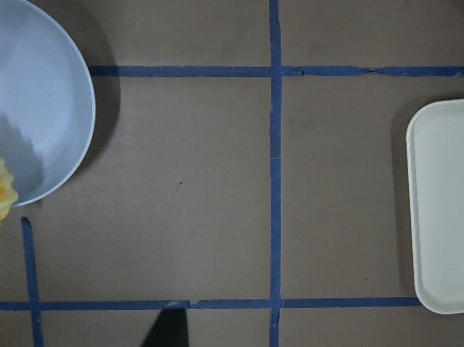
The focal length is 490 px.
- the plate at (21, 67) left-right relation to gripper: left
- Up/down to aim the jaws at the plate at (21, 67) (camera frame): up
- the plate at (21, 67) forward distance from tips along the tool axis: 309 mm
